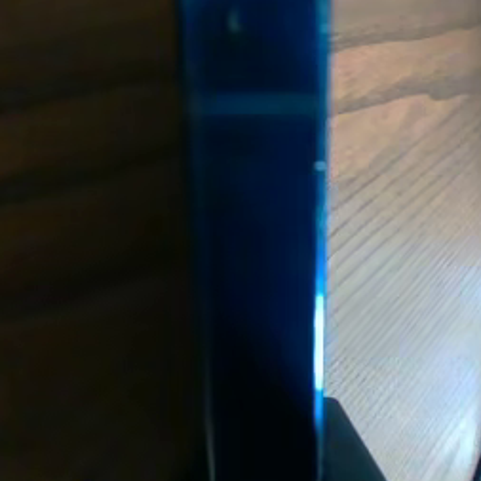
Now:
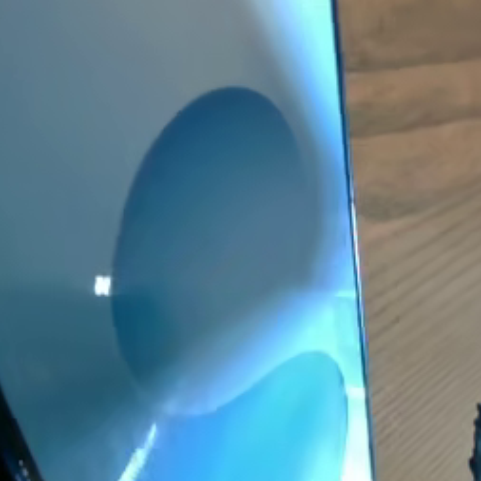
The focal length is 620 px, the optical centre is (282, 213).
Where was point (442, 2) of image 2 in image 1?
out of view
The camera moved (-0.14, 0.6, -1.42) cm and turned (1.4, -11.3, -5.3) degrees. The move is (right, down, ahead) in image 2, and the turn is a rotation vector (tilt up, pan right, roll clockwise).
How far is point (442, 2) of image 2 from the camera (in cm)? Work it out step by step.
Same point in image 1: out of view, so can't triangulate
Estimated depth ≈ 13.4 cm
